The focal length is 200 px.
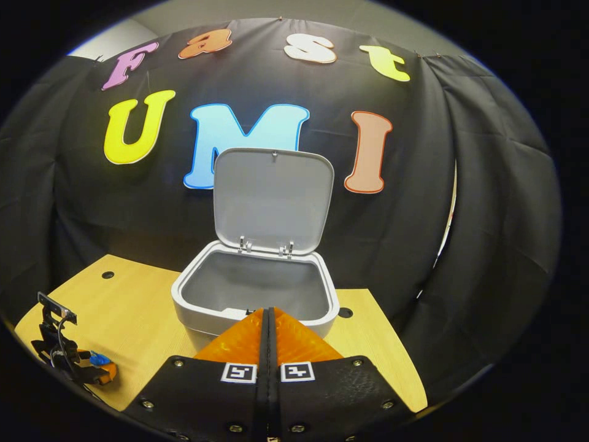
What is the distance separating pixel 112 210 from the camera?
0.474 m

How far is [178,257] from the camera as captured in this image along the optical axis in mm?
563

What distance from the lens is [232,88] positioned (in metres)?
0.430

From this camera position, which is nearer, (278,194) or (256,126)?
(278,194)

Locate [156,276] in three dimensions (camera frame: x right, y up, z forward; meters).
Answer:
(-0.470, -0.218, 0.526)

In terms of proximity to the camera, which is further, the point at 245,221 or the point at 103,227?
the point at 103,227

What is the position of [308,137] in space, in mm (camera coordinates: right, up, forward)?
(45, 261, 501)

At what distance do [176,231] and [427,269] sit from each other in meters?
0.894

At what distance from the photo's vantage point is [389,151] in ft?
1.791

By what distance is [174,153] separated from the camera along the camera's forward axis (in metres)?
0.462

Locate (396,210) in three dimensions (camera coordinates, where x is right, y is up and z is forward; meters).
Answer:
(0.354, 0.043, 0.610)

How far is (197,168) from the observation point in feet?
1.572

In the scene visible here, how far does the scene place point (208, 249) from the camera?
30.6cm

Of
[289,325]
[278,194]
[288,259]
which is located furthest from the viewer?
[288,259]

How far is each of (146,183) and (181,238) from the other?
23.6cm

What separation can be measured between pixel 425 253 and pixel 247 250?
62.4 cm

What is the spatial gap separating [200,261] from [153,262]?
0.479m

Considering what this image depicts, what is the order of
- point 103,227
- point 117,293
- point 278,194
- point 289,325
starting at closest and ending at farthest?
point 289,325
point 278,194
point 117,293
point 103,227

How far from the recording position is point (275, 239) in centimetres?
34.3

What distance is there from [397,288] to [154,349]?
0.834 meters

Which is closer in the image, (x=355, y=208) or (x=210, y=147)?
(x=210, y=147)

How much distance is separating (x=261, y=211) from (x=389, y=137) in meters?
0.516

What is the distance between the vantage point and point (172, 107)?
1.360 feet
